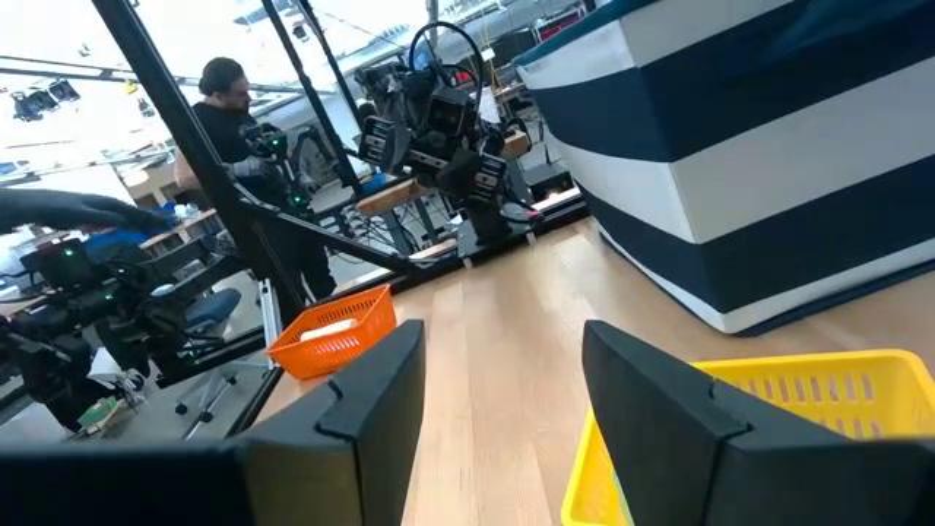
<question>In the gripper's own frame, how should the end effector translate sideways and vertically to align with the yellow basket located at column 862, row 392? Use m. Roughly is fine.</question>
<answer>0.19 meters right and 0.09 meters down</answer>
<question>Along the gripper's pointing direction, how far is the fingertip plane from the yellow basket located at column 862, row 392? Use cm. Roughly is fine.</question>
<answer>10 centimeters</answer>
